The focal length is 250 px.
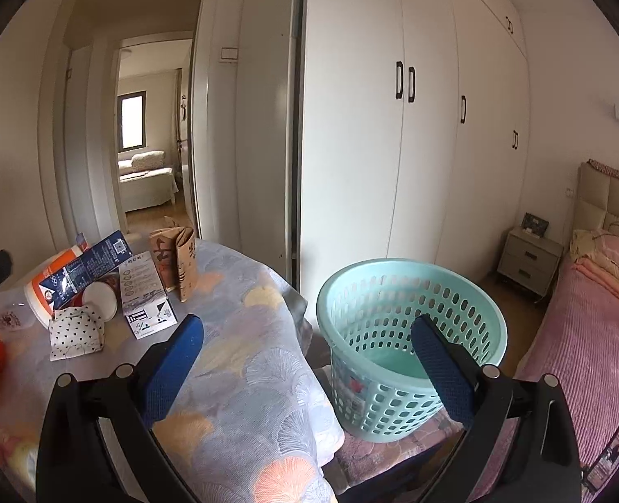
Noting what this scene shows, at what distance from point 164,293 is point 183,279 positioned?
3.6 cm

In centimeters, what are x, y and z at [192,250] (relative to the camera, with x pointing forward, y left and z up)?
(27.8, 13.8, 0.1)

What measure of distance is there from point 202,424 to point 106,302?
0.629 feet

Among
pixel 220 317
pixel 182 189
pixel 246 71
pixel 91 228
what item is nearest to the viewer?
pixel 220 317

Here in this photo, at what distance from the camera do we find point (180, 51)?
2838 millimetres

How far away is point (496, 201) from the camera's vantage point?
4.201 ft

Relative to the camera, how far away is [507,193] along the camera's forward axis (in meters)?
1.351

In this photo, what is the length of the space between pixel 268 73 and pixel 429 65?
55.4 centimetres

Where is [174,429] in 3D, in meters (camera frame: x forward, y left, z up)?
(0.141, 0.105, -0.139)

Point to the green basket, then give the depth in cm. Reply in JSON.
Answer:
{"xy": [409, 311], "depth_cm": 44.3}

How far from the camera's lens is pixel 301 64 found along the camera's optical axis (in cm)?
45.5

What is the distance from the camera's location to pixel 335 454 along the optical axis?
333mm

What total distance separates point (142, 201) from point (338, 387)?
3.872 metres

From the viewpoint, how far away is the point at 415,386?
0.198 metres

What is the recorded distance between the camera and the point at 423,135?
2.416 feet

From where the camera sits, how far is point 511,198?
1443mm

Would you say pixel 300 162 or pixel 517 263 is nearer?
pixel 300 162

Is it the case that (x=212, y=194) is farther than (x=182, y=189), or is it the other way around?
(x=182, y=189)
